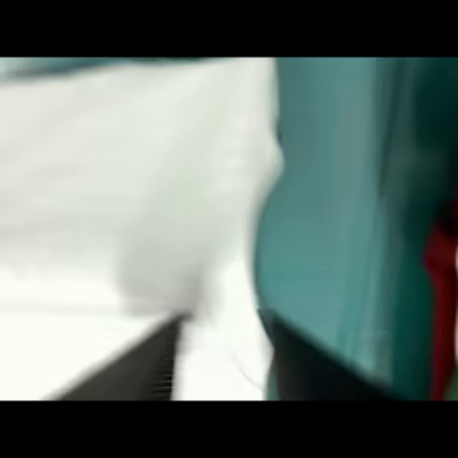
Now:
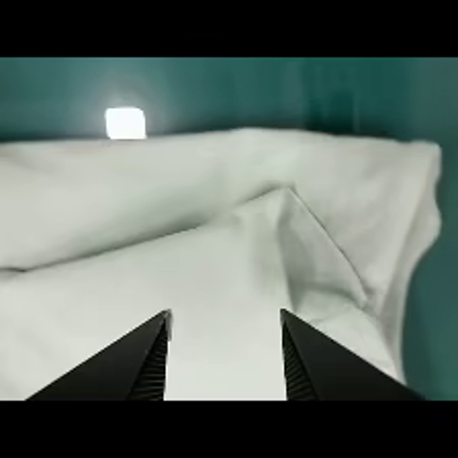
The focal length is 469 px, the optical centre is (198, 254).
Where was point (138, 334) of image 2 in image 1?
on the gripper
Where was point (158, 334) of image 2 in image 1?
on the gripper
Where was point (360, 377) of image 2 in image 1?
on the gripper
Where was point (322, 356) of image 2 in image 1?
on the gripper
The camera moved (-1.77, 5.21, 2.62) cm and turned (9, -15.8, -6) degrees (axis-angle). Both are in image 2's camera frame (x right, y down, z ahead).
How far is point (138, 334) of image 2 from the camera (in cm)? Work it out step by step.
In image 1: it moves with the camera, so can't triangulate
Estimated depth ~ 14.3 cm
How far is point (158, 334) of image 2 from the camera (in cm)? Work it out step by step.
In image 1: it moves with the camera, so can't triangulate
Estimated depth ~ 14.5 cm
